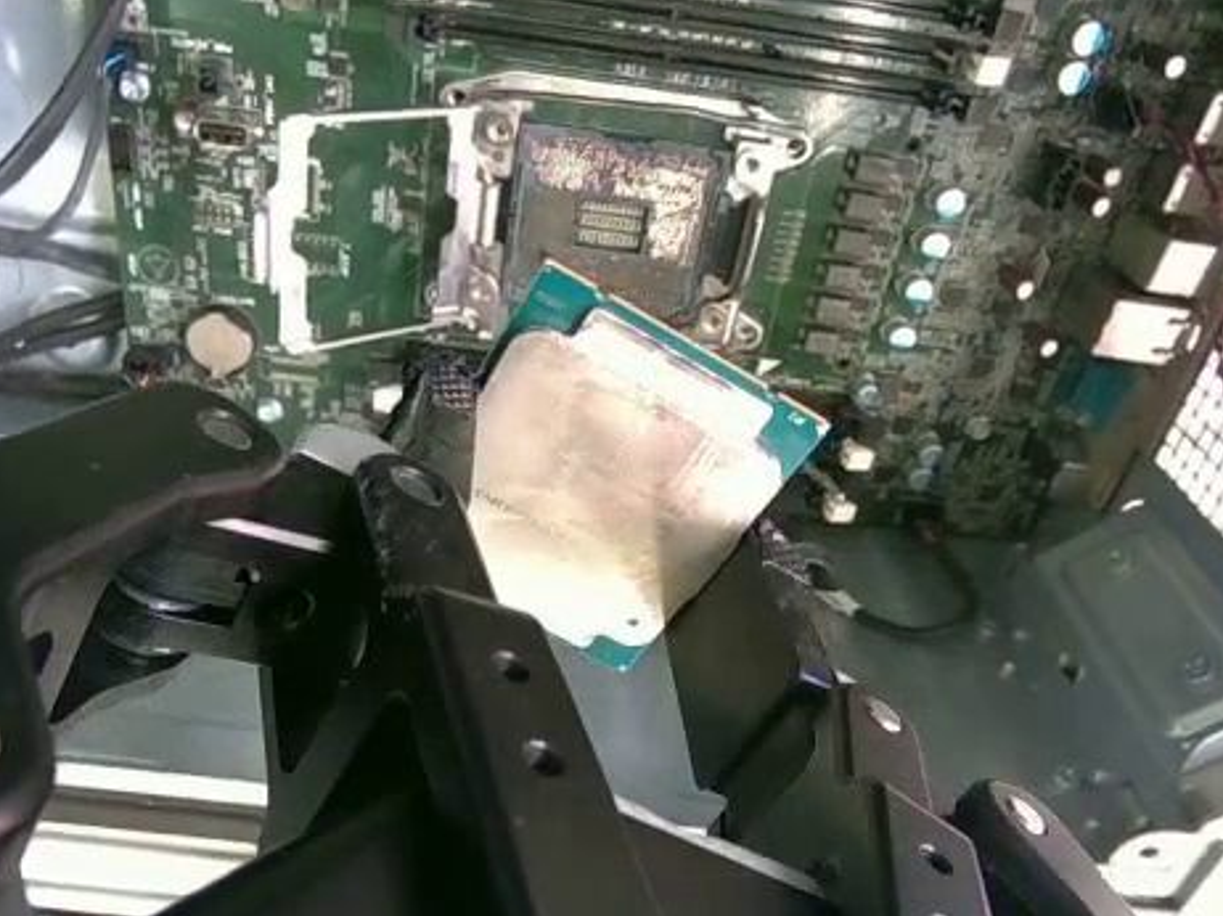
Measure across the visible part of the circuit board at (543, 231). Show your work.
Actual size ~ 29.3 cm
Opposite edges: (120, 231), (1168, 231)
Apparent size = 1168 - 120 = 1048 px
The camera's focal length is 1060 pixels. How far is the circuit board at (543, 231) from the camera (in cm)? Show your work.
Distance = focal length * actual size / apparent size = 1060 * 29.3 / 1048 = 29.6 cm
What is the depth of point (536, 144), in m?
0.286
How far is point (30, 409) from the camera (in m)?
0.353
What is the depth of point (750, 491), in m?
0.143
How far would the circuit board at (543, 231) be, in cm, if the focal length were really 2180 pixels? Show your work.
Distance = focal length * actual size / apparent size = 2180 * 29.3 / 1048 = 60.9 cm
